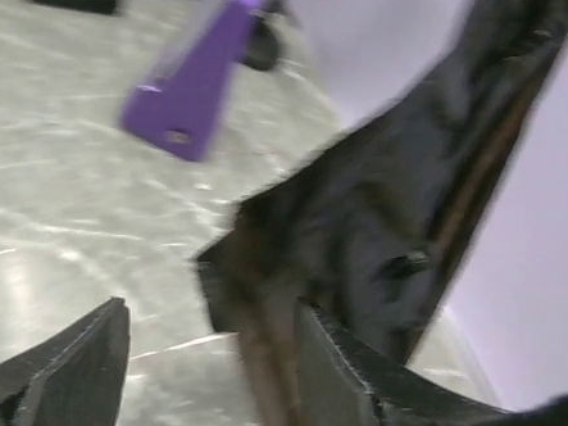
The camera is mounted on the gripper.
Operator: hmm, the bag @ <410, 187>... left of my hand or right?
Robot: right
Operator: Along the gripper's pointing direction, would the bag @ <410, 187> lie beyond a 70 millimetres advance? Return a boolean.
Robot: false
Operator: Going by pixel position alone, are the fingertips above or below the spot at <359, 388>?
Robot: above
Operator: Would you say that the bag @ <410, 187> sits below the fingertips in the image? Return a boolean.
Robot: false
